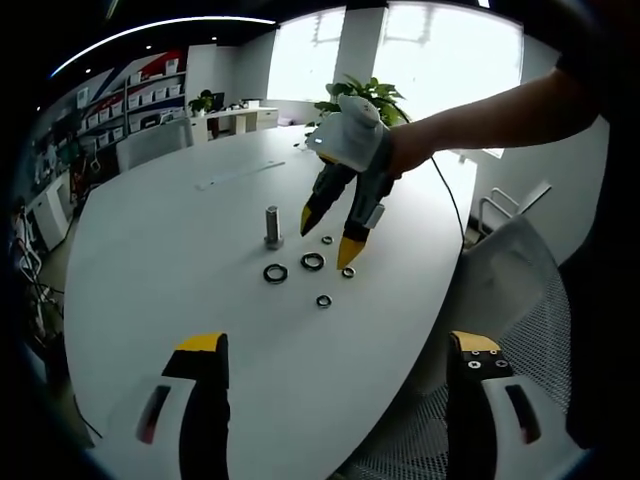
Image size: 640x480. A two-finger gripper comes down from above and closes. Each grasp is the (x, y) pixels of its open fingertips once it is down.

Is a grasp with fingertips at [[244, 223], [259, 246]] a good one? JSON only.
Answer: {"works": false, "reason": "misses"}

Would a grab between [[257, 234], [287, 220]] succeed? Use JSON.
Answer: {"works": true}

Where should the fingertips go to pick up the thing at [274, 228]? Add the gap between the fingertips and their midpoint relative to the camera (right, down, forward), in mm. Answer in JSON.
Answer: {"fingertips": [[252, 230], [291, 222]], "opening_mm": 62, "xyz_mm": [-90, -28, 312]}

